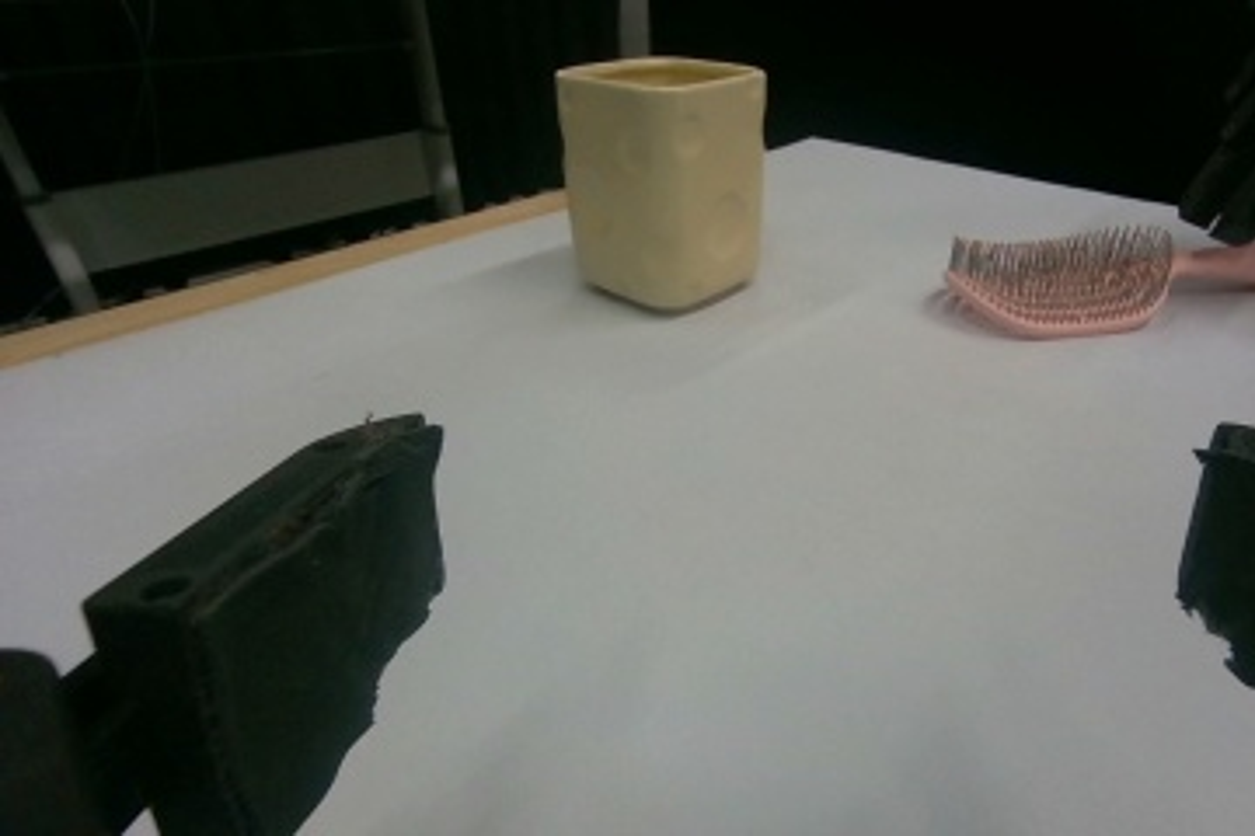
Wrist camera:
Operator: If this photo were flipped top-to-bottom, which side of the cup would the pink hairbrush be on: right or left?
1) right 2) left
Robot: 1
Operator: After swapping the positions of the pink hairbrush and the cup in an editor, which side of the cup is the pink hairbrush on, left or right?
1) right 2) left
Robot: 2
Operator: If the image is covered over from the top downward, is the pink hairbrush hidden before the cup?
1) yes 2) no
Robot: 2
